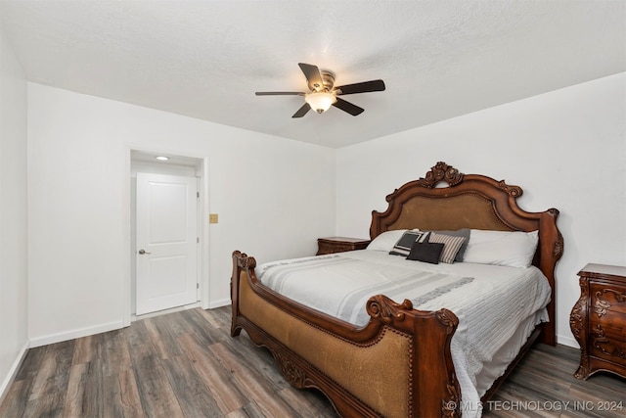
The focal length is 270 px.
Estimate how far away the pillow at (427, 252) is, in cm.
290.5
